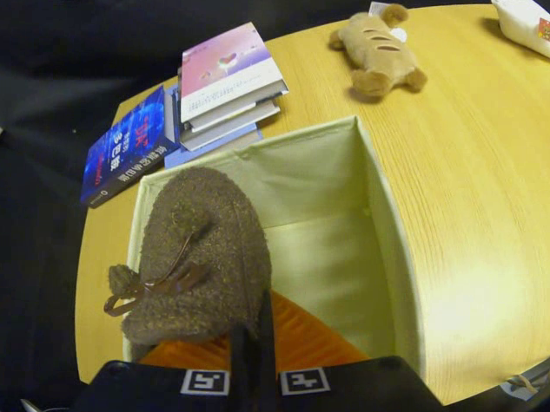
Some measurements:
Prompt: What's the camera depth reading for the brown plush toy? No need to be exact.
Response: 35 cm

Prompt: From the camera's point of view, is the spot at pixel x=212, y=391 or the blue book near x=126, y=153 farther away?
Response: the blue book near x=126, y=153

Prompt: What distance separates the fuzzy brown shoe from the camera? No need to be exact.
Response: 13 cm

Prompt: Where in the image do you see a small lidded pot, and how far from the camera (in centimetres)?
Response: I don't see the small lidded pot anywhere in the frame.

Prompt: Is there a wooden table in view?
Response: yep

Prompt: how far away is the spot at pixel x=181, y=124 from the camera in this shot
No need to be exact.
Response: 40 cm

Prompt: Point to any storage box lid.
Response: No storage box lid in view, so I can't say.

